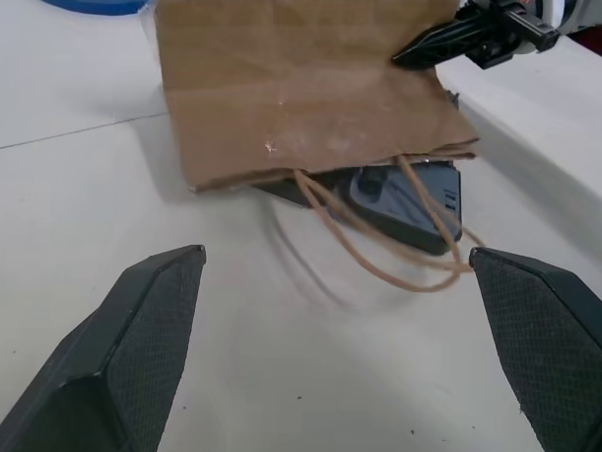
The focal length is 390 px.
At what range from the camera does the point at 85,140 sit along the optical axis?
0.24 meters

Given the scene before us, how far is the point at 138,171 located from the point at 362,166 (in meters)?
0.14

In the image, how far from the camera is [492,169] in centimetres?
32.7

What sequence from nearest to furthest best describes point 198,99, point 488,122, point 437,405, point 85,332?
point 85,332, point 437,405, point 198,99, point 488,122

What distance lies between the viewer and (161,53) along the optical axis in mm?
219

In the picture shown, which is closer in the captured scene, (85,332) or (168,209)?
(85,332)

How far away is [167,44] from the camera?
21.7cm

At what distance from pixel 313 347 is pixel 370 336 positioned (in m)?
0.03

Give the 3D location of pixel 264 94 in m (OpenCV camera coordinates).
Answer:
(-0.024, -0.086, 0.254)

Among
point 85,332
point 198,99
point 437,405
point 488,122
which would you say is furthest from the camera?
point 488,122

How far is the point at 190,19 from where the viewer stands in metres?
0.21

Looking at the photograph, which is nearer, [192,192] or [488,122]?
[192,192]

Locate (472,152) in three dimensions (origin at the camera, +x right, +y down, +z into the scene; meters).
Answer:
(0.126, -0.054, 0.285)

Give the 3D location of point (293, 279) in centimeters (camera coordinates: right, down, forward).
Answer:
(-0.4, 2.9, 20.9)

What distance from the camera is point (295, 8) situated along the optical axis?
238mm

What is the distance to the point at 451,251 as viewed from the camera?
24.2 centimetres

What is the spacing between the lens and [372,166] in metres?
0.26

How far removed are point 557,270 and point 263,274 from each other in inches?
5.86

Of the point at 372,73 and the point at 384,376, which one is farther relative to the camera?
the point at 372,73

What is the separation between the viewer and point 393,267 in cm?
22.9

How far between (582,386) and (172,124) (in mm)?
227

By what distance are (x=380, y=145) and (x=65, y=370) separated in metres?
0.23
